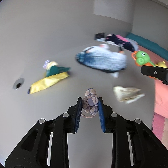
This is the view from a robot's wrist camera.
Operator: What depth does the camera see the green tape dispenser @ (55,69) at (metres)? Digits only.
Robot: 0.244
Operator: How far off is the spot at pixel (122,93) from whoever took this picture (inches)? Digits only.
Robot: 7.7
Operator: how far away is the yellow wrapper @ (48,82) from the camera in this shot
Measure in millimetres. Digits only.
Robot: 226
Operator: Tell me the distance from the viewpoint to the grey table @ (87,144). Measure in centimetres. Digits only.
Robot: 13.1
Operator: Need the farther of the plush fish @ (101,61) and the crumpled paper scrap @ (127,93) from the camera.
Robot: plush fish
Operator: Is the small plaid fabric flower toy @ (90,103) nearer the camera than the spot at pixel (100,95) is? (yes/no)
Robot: yes
